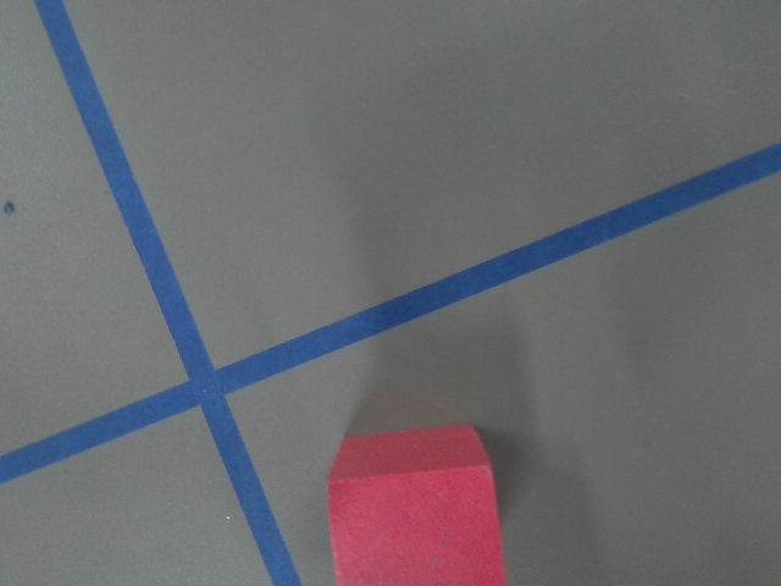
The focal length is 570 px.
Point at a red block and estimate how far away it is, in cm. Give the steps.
Location: (413, 515)
Endpoints: (329, 521), (495, 504)
Size in the image = sqrt((495 - 329)^2 + (521 - 504)^2) = 167 px
Physical size ≈ 4.9 cm
Depth = focal length * physical size / size in the image = 570 * 4.9 / 167 = 16.7 cm
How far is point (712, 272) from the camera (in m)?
0.213
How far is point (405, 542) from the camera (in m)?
0.165
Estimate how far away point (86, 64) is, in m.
0.214
